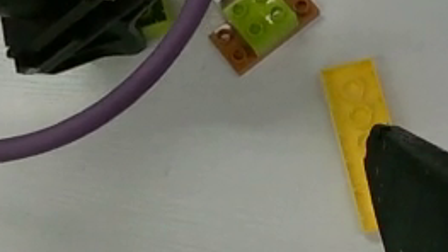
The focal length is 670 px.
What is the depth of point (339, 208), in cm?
37.9
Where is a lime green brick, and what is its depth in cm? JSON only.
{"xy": [259, 14], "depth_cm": 39.4}
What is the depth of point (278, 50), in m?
0.414
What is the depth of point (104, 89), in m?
0.441
